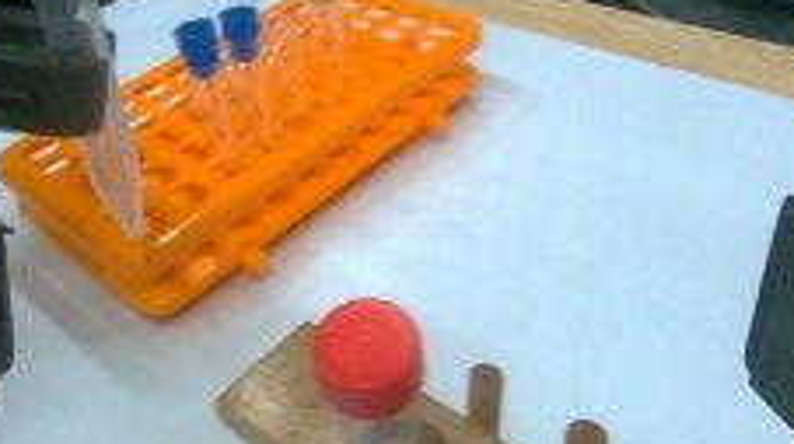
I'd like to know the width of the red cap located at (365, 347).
Around 2.0 cm

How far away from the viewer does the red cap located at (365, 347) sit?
Around 14.0 cm

